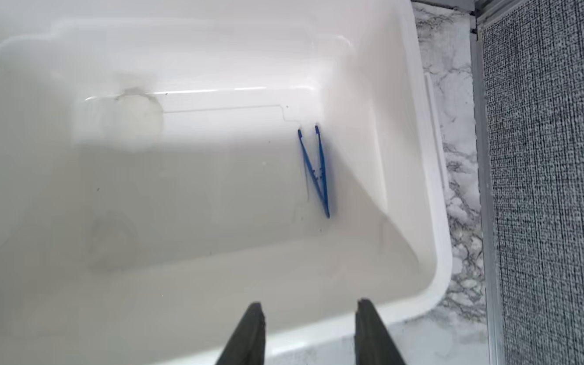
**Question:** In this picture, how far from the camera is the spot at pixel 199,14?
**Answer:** Its depth is about 8.6 in.

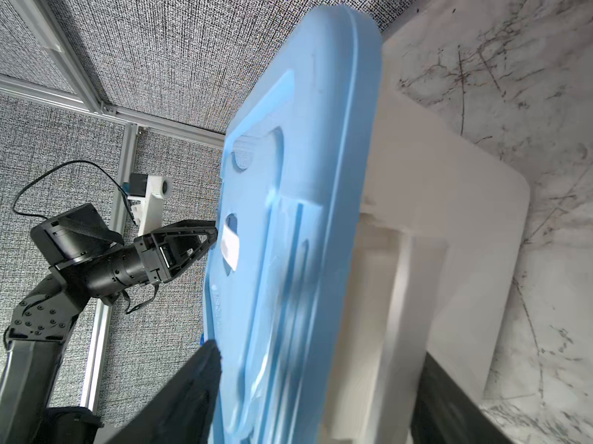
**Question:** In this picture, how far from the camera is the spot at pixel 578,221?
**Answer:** Its depth is about 6.0 in.

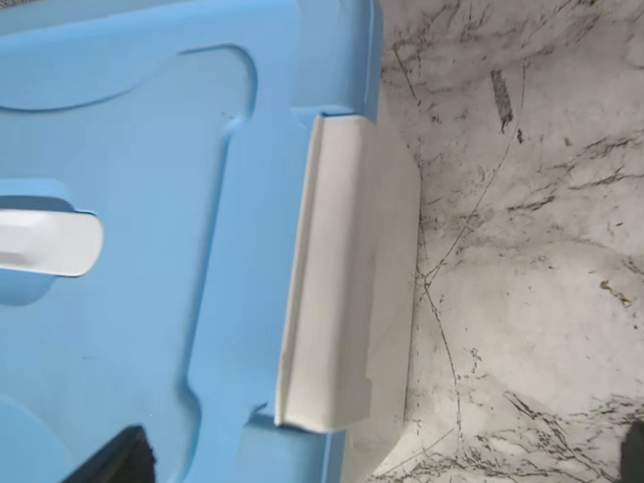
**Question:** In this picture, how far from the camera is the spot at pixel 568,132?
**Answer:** Its depth is about 11.2 in.

